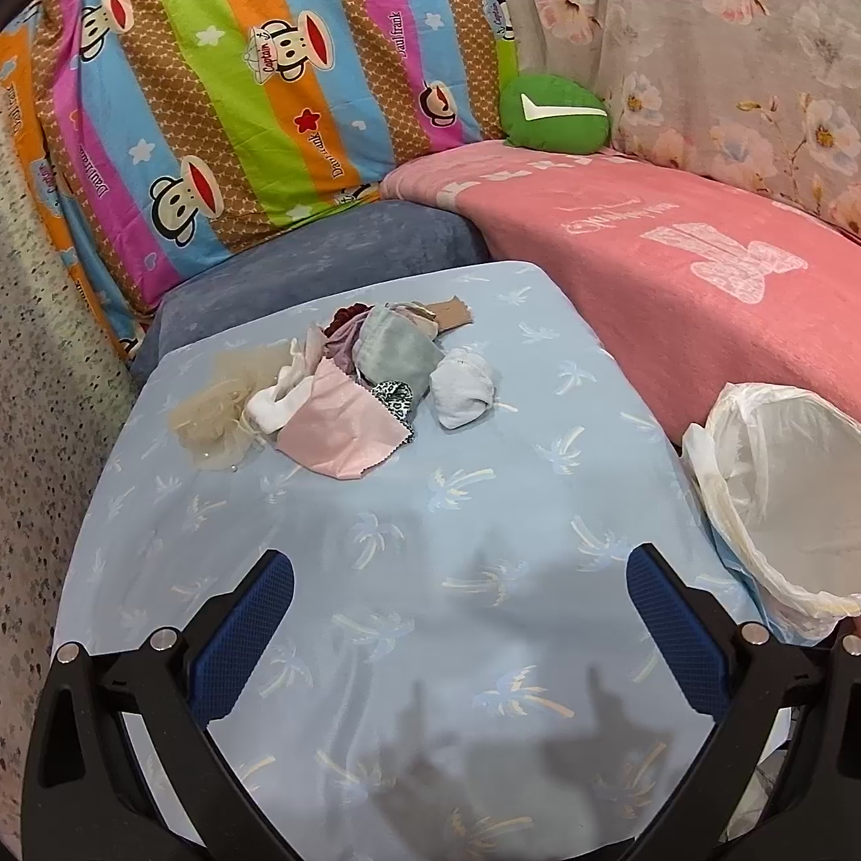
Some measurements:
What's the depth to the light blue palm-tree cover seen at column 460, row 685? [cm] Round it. Around 22 cm.
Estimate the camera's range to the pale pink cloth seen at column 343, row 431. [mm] Somewhere near 343 mm.
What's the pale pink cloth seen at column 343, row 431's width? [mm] Around 82 mm, I'd say.
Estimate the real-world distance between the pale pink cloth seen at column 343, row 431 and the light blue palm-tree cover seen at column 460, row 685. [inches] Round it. The distance is about 9 in.
